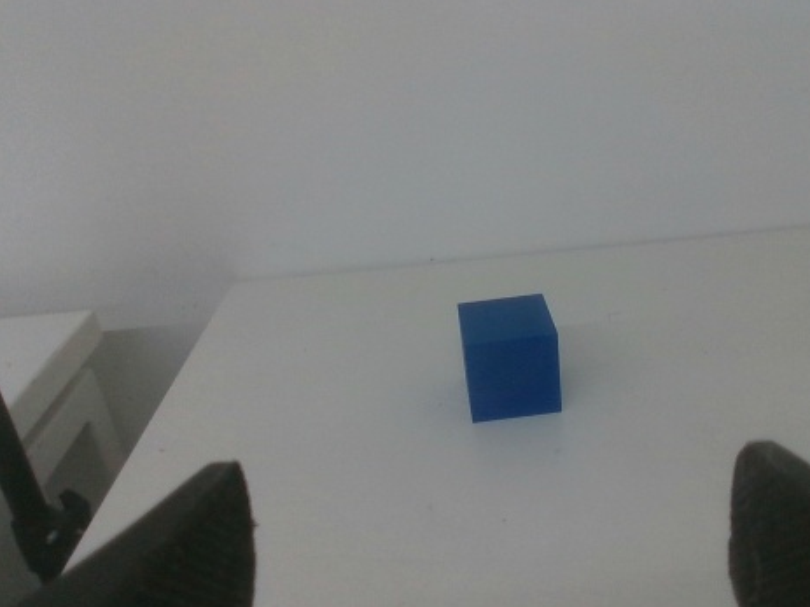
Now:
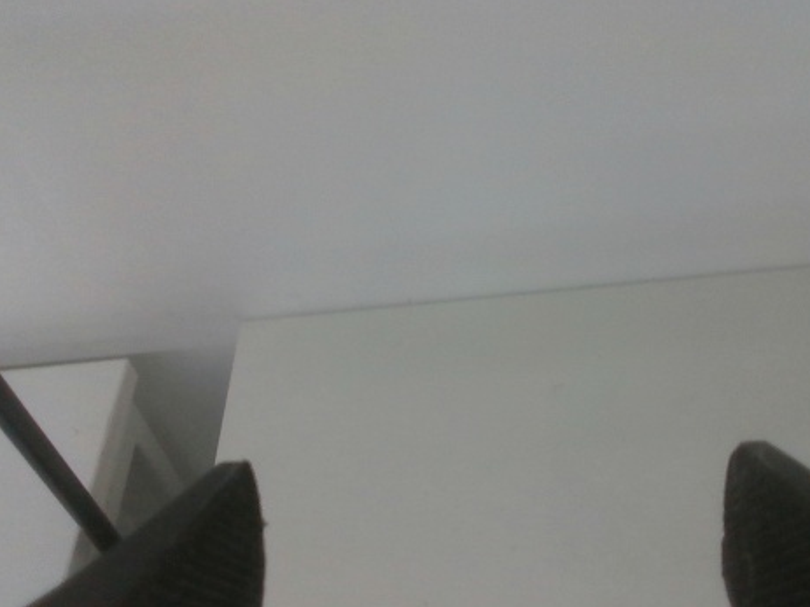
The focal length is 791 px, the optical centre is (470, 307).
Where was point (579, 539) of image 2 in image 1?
[625, 443]
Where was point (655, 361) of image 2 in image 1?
[714, 293]
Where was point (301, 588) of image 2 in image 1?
hidden
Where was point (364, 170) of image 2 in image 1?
[369, 62]
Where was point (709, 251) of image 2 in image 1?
[770, 198]
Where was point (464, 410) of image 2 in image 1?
hidden
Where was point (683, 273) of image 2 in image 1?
[740, 232]
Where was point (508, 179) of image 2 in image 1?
[531, 82]
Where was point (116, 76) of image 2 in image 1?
out of view
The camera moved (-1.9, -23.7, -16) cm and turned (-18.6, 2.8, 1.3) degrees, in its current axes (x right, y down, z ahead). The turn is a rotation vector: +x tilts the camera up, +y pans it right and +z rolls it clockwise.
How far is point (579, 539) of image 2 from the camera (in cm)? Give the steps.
In image 1: (625, 443)
Lens distortion: small
With the camera's turn undone = (625, 443) rotated by (18.6, -2.8, -1.3) degrees = (585, 181)
Disparity in y = 181 − 539 = -358 px
Pixels from centre = 181 − 307 = -126 px
Depth = (focal length × move down − pixels from centre × move ahead) ÷ disparity = (791 × (-23.7) − (-126) × (-16)) ÷ (-358) = (-18746.7 − 2016) ÷ (-358) = -20762.7 ÷ (-358) = 58.0 cm
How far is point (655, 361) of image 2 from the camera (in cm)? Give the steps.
In image 1: (714, 293)
Lens distortion: small
With the camera's turn undone = (714, 293) rotated by (18.6, -2.8, -1.3) degrees = (682, 22)
Disparity in y = 22 − 361 = -339 px
Pixels from centre = 22 − 307 = -285 px
Depth = (focal length × move down − pixels from centre × move ahead) ÷ disparity = (791 × (-23.7) − (-285) × (-16)) ÷ (-339) = (-18746.7 − 4560) ÷ (-339) = -23306.7 ÷ (-339) = 68.8 cm
